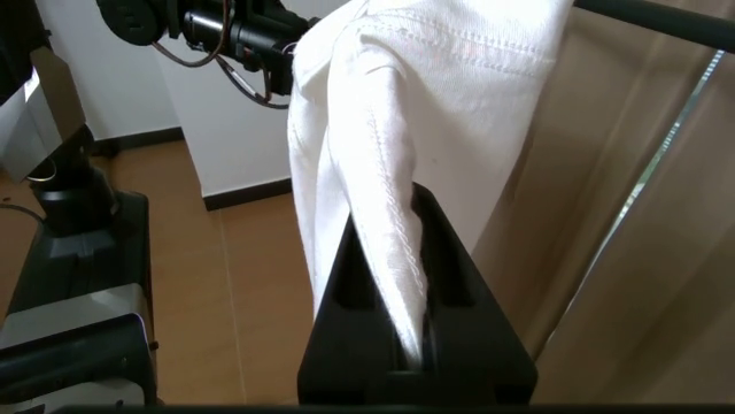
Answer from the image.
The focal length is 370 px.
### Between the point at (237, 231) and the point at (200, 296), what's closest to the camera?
point at (200, 296)

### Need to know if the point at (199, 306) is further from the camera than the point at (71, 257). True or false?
true

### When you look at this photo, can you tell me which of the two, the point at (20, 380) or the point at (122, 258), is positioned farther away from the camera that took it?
point at (122, 258)

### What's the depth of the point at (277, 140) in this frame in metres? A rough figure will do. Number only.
1.8

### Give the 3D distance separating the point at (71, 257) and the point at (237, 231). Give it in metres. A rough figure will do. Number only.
1.4

